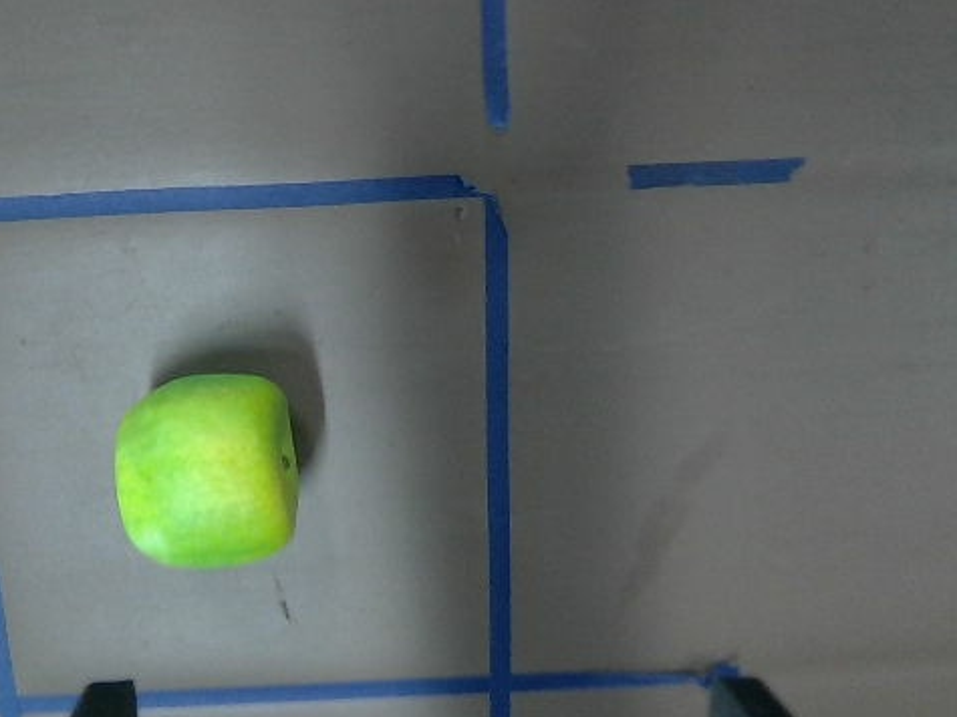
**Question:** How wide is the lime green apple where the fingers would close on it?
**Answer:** ~2.8 inches

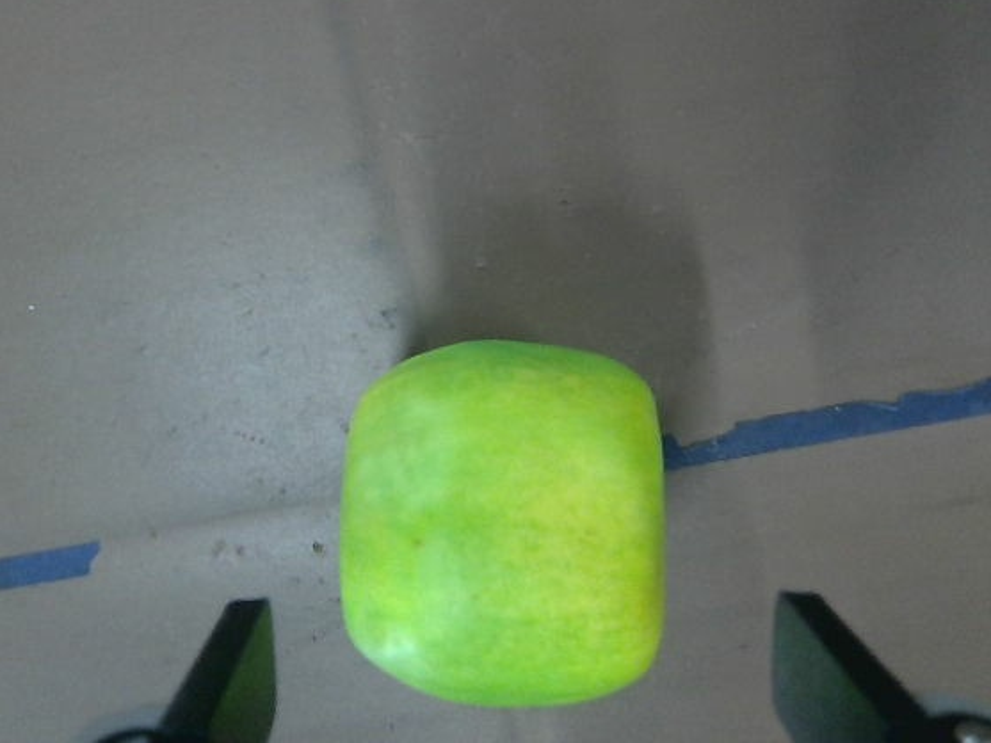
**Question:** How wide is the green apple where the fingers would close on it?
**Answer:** ~2.7 inches

